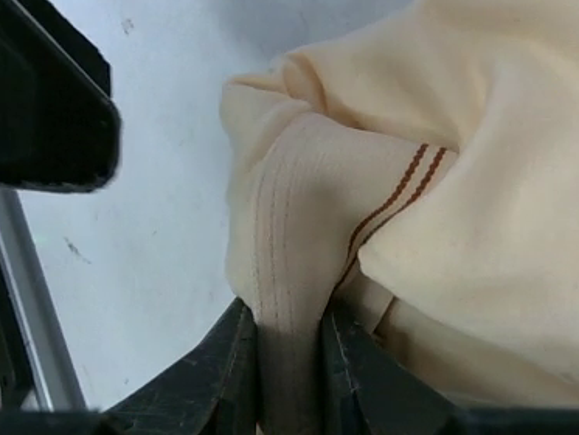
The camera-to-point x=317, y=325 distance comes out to 5 inches.
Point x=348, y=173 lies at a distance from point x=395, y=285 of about 1 inch.
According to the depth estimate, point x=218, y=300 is 8 inches from the camera.
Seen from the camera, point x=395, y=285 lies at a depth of 5 inches.
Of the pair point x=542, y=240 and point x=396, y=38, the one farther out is point x=396, y=38.
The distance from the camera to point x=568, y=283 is 4 inches.
